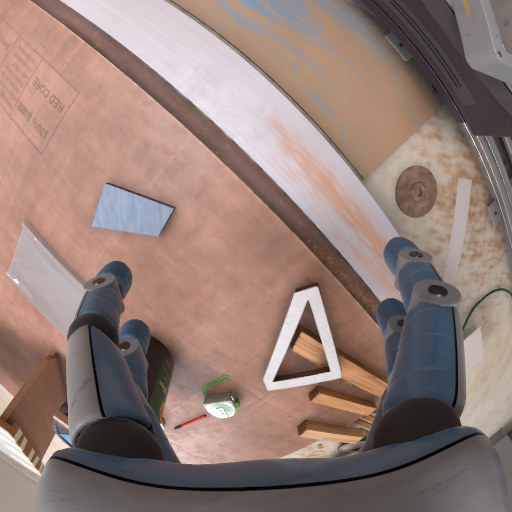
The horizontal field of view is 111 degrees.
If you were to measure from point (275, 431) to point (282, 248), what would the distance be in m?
0.55

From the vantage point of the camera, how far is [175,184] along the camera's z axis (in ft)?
1.28

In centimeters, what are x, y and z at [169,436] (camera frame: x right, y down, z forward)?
(-26.6, 55.5, 64.8)

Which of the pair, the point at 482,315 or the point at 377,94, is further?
the point at 482,315

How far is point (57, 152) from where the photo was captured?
358mm

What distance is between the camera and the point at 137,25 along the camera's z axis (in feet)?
0.90

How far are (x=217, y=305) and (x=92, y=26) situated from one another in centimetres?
59.0

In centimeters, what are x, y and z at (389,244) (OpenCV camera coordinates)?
(6.7, -0.6, 12.1)

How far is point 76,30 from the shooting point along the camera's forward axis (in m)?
0.28

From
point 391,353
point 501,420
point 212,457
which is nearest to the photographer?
point 391,353

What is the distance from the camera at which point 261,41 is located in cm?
32.1

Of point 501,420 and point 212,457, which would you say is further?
point 501,420

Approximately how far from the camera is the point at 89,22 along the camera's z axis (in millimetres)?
277

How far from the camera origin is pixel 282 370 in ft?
1.75

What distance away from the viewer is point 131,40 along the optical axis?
11.14 inches

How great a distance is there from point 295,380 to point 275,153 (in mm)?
432

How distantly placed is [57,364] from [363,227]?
0.80 m

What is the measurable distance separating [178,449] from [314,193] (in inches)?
33.98

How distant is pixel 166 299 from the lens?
18.33 inches

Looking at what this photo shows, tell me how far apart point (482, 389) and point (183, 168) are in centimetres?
126.4

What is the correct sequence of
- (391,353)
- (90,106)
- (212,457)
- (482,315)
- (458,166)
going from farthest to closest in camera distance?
1. (212,457)
2. (482,315)
3. (458,166)
4. (90,106)
5. (391,353)

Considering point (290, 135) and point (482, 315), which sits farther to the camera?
point (482, 315)

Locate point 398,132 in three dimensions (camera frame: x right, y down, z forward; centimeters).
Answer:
(24.6, -21.3, 37.5)
